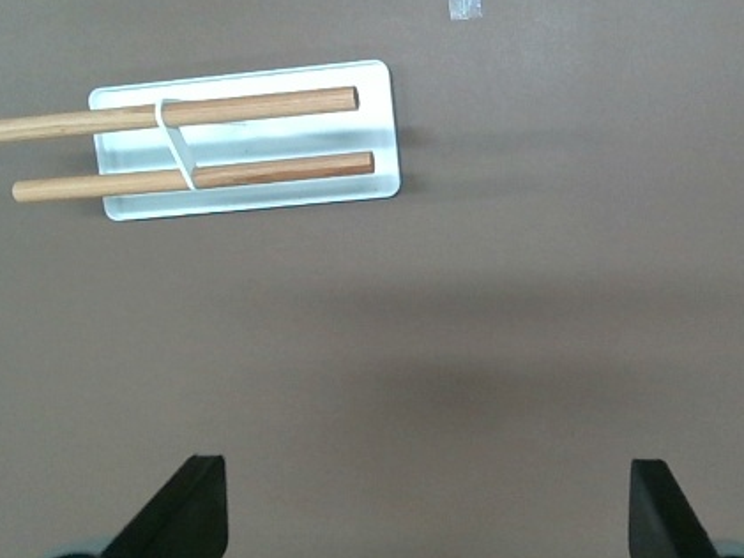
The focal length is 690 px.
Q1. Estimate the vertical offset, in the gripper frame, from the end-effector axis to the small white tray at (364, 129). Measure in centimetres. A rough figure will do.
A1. Up by 9 cm

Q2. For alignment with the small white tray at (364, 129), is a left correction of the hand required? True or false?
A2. True

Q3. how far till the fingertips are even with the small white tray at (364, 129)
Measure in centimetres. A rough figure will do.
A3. 38 cm

